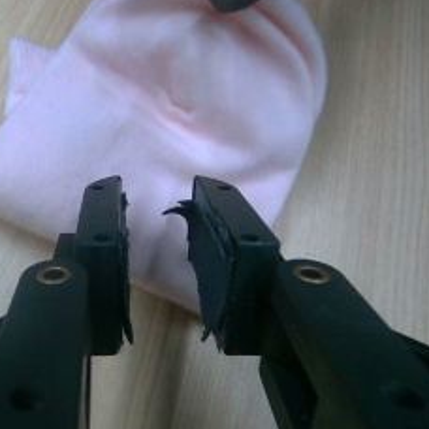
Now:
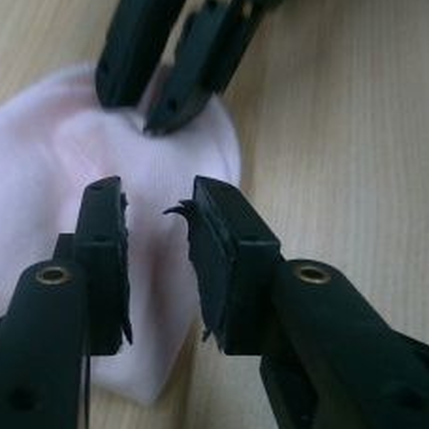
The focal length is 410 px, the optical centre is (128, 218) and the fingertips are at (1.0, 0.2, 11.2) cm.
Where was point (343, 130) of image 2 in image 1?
[392, 98]
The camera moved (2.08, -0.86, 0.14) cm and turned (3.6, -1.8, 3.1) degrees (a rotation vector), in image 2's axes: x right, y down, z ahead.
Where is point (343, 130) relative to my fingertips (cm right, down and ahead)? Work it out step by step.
Match in image 1: (392, 98)
Lens distortion: small
Without the rotation = (392, 98) rotated by (-3.6, 1.8, -3.1) degrees = (399, 109)
Disparity in x = 399 - 343 = 56 px
Pixels from centre = 399 - 128 = 271 px
Depth = (focal length · move right - pixels from centre · move ahead) / disparity = (410 · 2.08 - 271 · 0.14) / 56 = (852.8 - 37.94) / 56 = 814.86 / 56 = 14.6 cm
Right of the camera = (x - centre x) · depth / focal length = (343 - 128) · 14.6 / 410 = 7.7 cm
Down from the camera = (y - centre y) · depth / focal length = (130 - 218) · 14.6 / 410 = -3.1 cm
From the fingertips = (right, down, depth) - fingertips = (7.7, -3.1, 14.6) - (1.0, 0.2, 11.2) = (6.7, -3.3, 3.4) cm
Is that point where the fingertips would close? no
